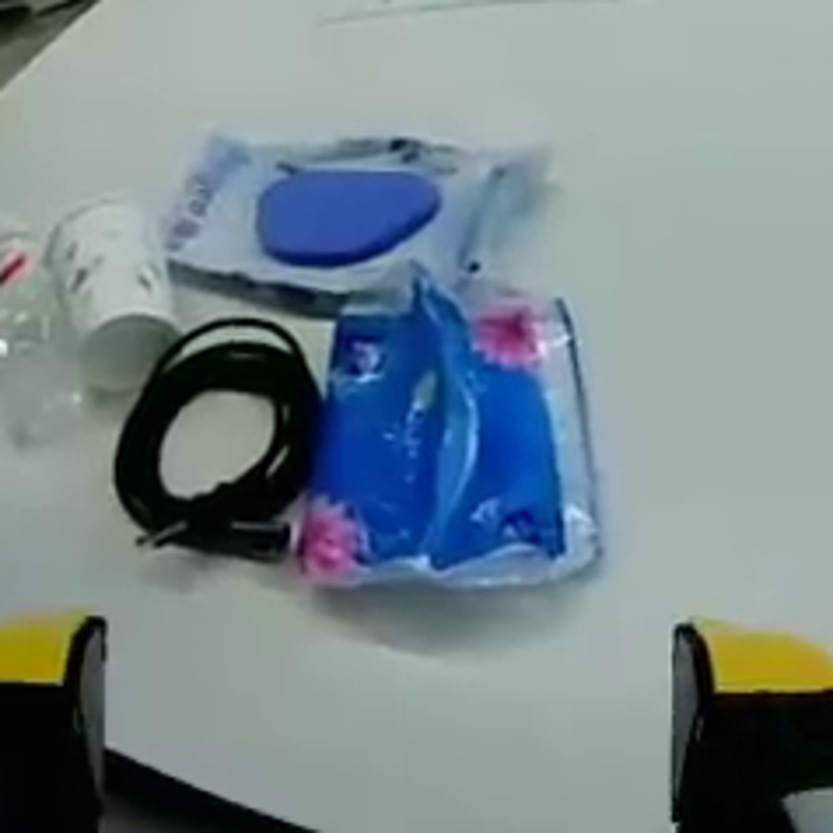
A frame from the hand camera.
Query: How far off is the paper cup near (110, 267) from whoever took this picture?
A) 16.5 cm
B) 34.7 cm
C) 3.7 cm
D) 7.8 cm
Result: B
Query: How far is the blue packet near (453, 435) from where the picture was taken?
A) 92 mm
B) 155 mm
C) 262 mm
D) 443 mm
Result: C
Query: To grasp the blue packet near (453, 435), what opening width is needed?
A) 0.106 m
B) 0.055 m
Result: A
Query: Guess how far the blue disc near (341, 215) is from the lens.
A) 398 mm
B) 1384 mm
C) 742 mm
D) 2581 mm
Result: A
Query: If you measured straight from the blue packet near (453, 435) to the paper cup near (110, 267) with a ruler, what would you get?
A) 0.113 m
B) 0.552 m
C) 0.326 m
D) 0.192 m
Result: D
